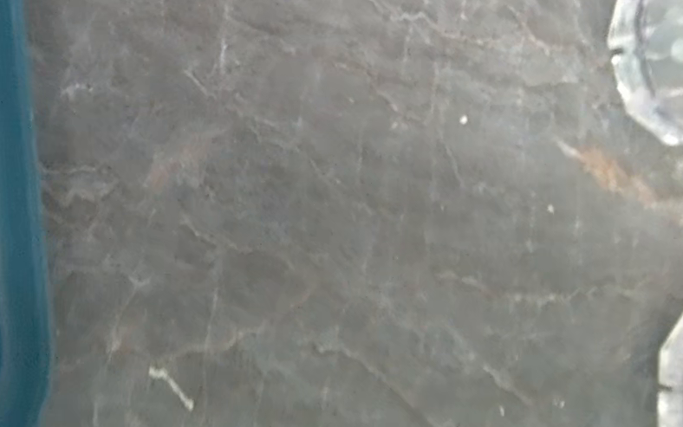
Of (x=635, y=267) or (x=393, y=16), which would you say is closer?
(x=393, y=16)

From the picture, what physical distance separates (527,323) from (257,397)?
0.338 ft

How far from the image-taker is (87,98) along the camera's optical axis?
0.127m

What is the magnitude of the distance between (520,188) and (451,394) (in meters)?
0.069

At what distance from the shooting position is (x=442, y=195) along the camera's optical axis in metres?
0.198

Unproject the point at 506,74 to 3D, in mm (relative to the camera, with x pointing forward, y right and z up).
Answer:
(218, 50, 43)

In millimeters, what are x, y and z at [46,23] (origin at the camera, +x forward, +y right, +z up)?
(122, -68, 42)

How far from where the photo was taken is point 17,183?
0.113 metres

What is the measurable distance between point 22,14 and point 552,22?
7.21 inches

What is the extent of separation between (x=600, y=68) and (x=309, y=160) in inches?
5.19

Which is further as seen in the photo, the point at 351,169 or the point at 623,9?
the point at 623,9

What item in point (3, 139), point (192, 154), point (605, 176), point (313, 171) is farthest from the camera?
point (605, 176)

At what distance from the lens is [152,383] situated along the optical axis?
0.440ft

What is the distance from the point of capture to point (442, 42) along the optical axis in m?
0.201

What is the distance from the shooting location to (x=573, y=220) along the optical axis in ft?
0.772

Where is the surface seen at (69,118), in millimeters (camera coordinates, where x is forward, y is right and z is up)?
(125, -63, 21)

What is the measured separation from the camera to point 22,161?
0.374 ft

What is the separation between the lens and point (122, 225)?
131 mm

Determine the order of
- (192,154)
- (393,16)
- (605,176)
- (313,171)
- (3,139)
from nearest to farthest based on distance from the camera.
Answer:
(3,139)
(192,154)
(313,171)
(393,16)
(605,176)

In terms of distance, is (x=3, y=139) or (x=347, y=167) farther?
(x=347, y=167)

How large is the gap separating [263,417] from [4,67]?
0.103 meters

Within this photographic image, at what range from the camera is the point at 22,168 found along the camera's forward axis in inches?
4.49

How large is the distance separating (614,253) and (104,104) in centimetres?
19.3
